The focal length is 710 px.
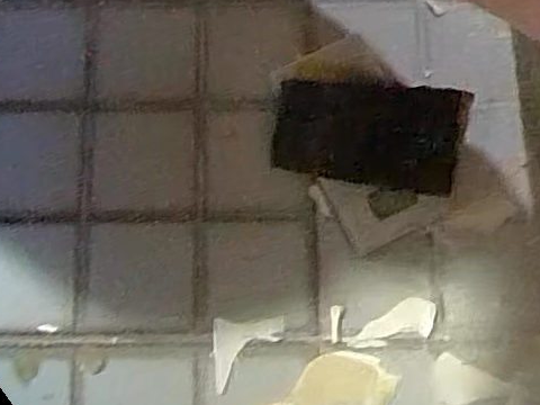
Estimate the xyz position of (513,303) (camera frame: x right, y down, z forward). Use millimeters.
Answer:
(153, 63, 451)

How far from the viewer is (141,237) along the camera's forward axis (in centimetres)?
45.0

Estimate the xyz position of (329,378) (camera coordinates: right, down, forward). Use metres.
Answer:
(0.036, 0.108, 0.440)

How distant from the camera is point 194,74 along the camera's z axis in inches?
18.45

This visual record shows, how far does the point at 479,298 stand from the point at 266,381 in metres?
0.144

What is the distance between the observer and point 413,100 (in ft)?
1.483

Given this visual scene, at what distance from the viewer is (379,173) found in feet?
1.465

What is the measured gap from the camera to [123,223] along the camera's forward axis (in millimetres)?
450

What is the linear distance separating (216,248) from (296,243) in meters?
0.051

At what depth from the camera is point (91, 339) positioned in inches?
17.15

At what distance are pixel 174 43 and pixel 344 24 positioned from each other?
0.114 meters

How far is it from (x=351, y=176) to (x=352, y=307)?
0.270ft

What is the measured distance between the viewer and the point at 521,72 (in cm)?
47.5

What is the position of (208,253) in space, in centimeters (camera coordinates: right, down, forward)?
(-3.9, 3.2, 45.2)

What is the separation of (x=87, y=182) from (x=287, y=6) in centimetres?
17.9

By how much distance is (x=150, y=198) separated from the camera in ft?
1.493

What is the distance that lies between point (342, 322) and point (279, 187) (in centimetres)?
9.4

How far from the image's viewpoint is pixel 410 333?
448 mm
